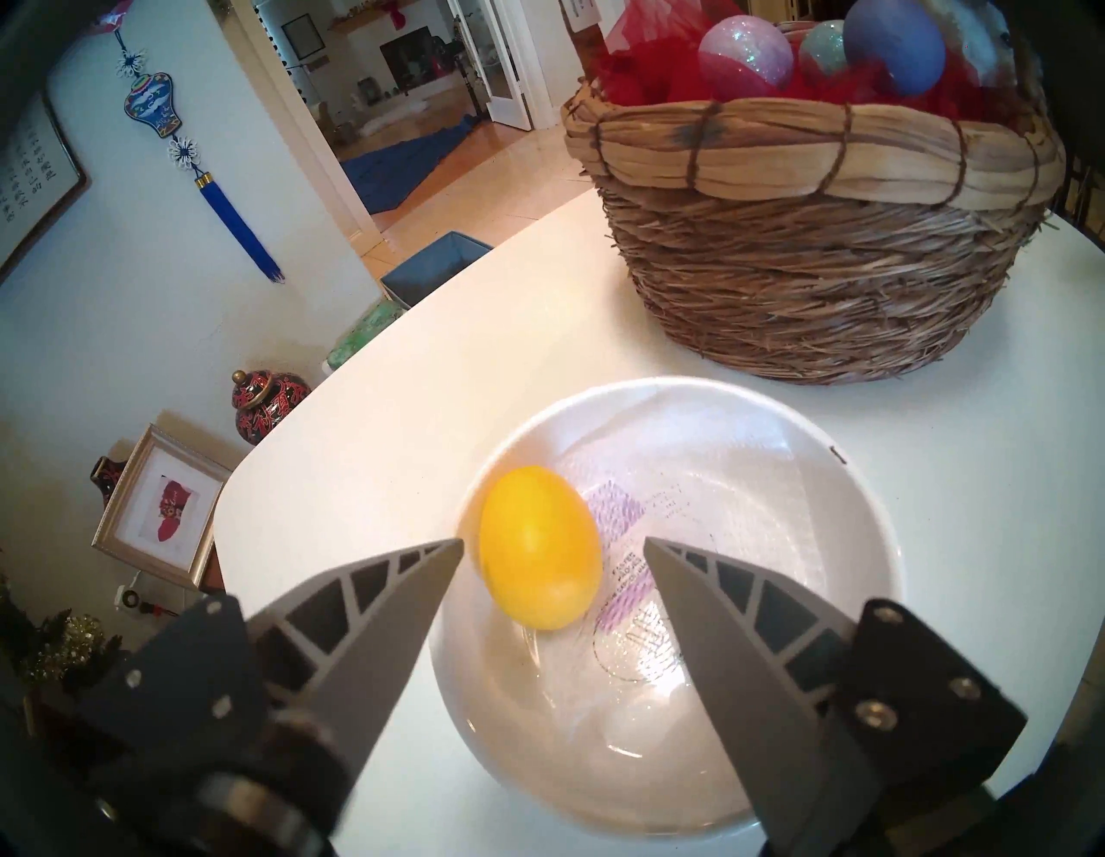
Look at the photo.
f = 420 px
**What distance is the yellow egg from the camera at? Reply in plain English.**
That's 12.8 cm.

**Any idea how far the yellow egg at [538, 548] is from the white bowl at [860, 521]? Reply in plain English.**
Close to 9.8 cm.

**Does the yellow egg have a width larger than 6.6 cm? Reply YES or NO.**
NO

